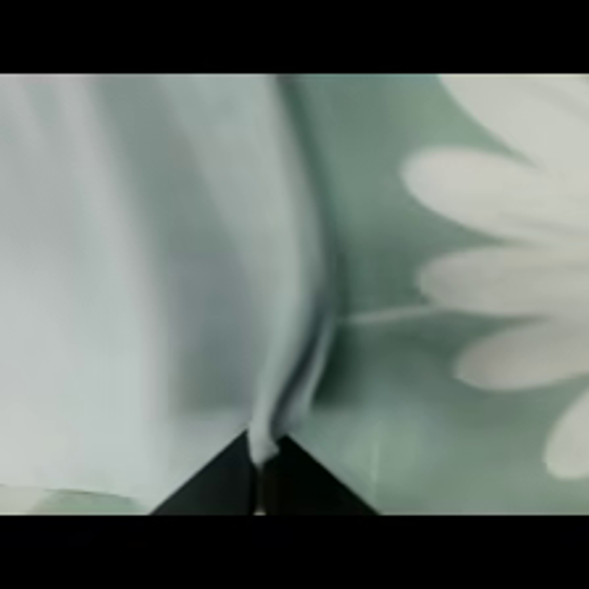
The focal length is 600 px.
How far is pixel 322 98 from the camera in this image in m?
0.115

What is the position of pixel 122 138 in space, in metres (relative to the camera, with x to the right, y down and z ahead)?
(-0.033, -0.047, 0.149)

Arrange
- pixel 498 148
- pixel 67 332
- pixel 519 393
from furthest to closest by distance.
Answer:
pixel 67 332 → pixel 519 393 → pixel 498 148

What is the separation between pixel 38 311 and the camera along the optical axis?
21.0 centimetres

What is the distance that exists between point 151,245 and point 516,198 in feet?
0.318

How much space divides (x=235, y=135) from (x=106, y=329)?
0.291 feet

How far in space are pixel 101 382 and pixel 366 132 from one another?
5.41 inches

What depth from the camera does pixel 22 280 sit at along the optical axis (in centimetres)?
20.4

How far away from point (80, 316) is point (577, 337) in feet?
0.483

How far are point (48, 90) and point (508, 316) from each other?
0.121 meters

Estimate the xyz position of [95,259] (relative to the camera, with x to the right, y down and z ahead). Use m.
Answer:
(-0.048, -0.021, 0.181)

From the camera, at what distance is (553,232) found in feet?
0.341

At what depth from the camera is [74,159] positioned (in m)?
0.161

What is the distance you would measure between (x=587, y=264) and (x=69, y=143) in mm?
125

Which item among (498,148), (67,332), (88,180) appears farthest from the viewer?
(67,332)

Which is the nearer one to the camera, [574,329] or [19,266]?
[574,329]

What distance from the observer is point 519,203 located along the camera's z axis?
0.341ft

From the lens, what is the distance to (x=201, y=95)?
131 millimetres

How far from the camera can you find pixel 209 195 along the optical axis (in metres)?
0.148

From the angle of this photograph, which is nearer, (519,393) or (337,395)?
(519,393)

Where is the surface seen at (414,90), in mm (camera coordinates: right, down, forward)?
(27, -40, 102)

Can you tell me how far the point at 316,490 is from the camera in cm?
14.2

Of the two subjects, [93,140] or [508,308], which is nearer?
[508,308]
